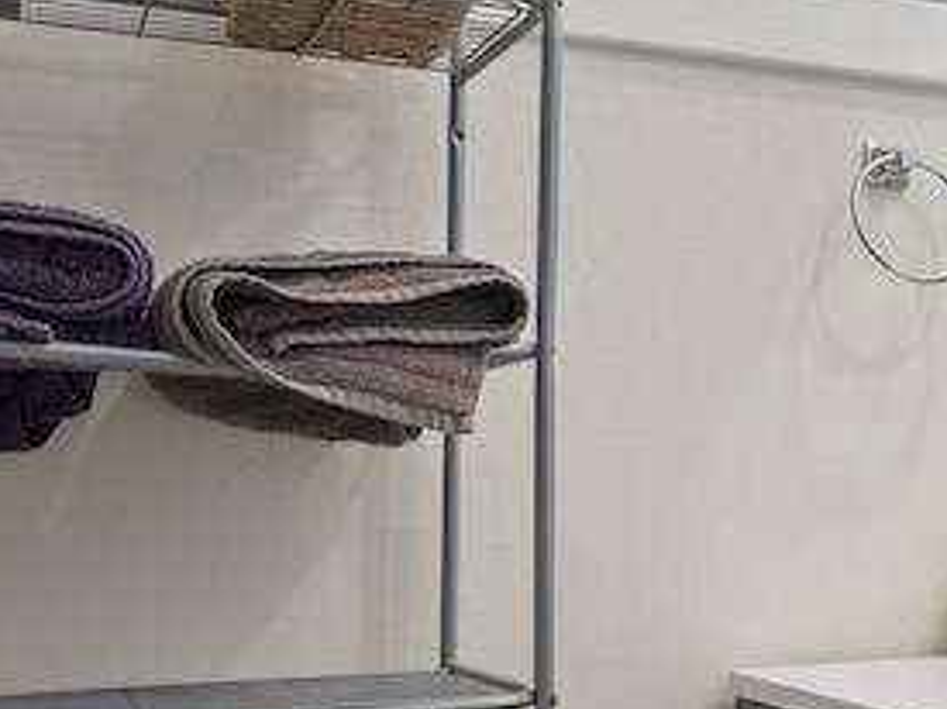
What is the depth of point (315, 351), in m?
1.17
